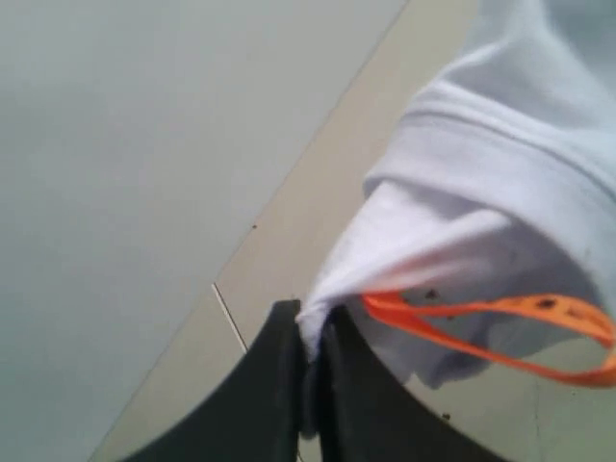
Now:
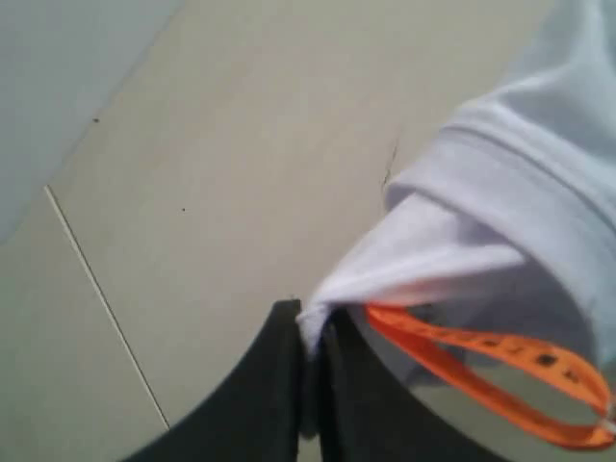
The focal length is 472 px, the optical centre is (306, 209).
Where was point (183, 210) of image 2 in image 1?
hidden
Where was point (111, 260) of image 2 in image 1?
hidden
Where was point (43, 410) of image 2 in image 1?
out of view
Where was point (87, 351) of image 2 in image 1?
hidden
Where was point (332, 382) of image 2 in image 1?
on the gripper
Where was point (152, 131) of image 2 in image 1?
[308, 236]
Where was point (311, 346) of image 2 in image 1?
on the gripper
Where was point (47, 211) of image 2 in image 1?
[216, 305]
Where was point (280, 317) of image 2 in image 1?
on the gripper
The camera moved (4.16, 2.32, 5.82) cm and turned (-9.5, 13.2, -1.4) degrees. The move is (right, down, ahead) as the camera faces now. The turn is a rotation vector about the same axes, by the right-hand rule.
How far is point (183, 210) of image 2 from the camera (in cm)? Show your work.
In image 1: hidden, so can't triangulate
Depth ≈ 55.0 cm
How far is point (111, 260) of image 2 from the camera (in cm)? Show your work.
In image 1: hidden, so can't triangulate
Depth ≈ 59.9 cm
